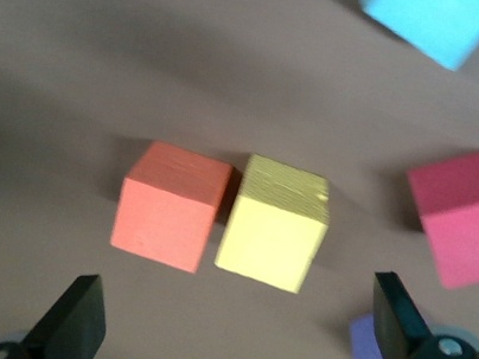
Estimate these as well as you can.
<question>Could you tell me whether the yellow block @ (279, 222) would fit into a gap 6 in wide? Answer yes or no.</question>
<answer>yes</answer>
